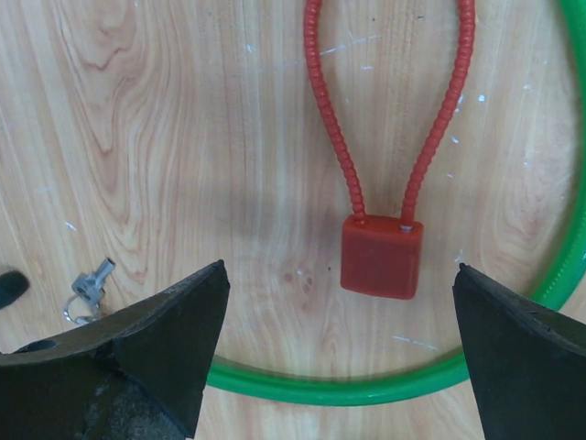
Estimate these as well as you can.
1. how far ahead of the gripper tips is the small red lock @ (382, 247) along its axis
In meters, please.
0.015 meters.
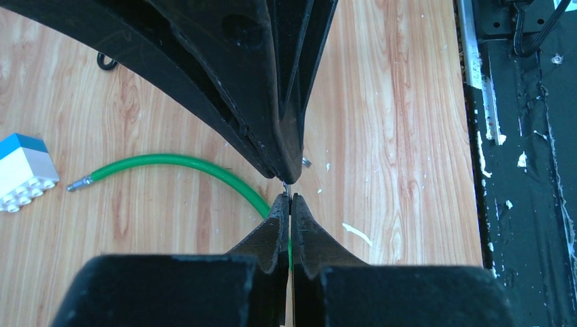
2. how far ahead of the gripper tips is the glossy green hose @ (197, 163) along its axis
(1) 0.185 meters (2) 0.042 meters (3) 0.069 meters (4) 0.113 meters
(4)
